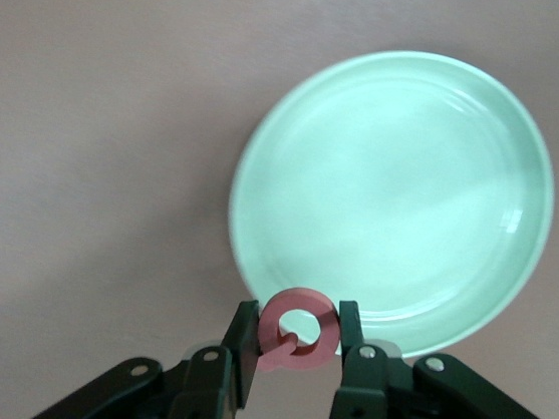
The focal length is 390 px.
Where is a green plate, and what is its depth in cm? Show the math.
Pixel: (401, 178)
Edges: (250, 140), (541, 250)
Size in the image = √((541 - 250)² + (250 - 140)²) = 311 px
Physical size ≈ 19.8 cm
Distance from the camera = focal length × physical size / size in the image = 390 × 19.8 / 311 = 24.8 cm
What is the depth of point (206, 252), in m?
0.258
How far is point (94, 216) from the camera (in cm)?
24.5
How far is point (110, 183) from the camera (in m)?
0.241
